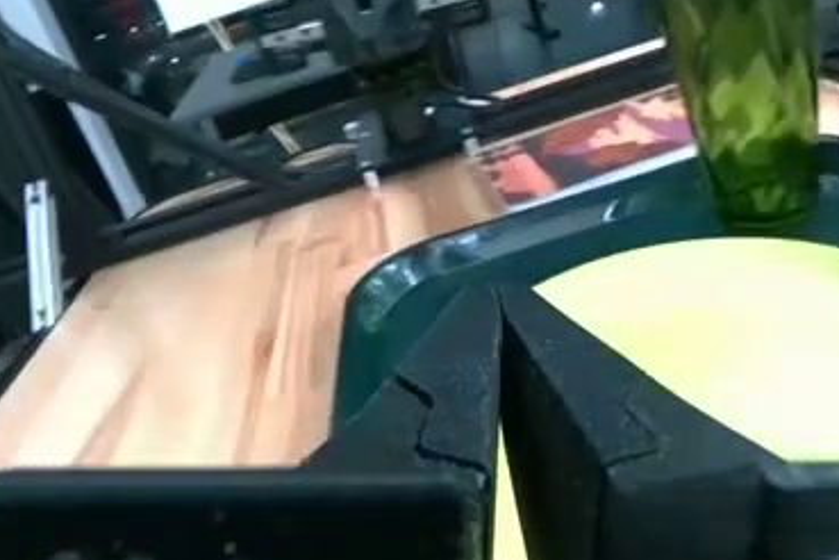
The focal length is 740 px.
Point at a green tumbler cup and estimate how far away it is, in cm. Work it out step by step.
Pixel: (740, 17)
Edges: (681, 87), (817, 84)
Size in pixels = sqrt((817 - 681)^2 + (87 - 84)^2) = 136 px
Physical size ≈ 7.3 cm
Depth = focal length * physical size / size in pixels = 740 * 7.3 / 136 = 39.7 cm
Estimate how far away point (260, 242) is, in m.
0.692
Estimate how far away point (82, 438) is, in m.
0.463
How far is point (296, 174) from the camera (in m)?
0.755
